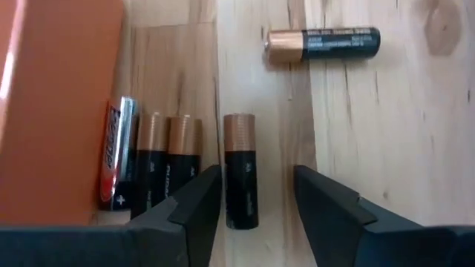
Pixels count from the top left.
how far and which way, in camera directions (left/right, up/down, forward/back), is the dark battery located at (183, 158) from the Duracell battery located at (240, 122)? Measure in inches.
left 0.9, down 0.6, back 0.1
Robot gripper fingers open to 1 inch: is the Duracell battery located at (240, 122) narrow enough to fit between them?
Yes.
